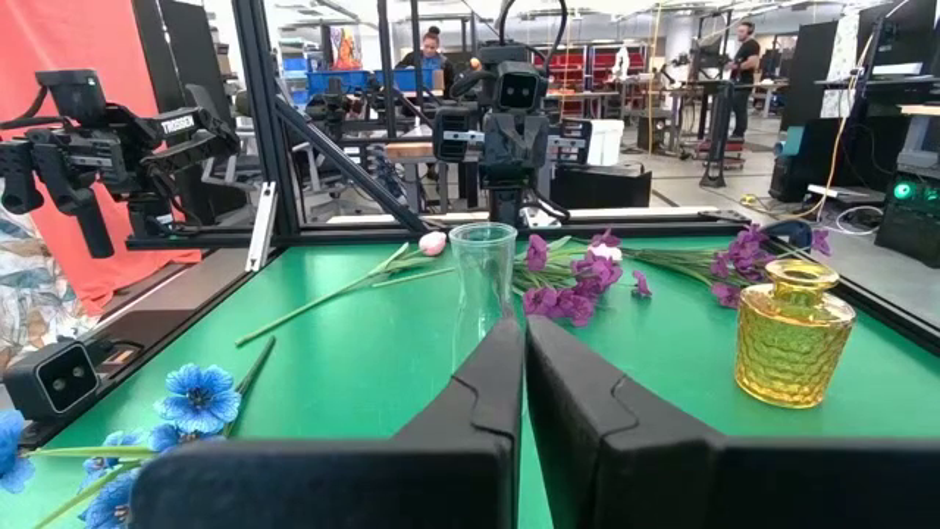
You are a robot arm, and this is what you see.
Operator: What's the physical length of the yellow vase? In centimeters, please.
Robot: About 10.8 cm
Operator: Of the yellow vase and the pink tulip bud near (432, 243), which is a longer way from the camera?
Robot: The pink tulip bud
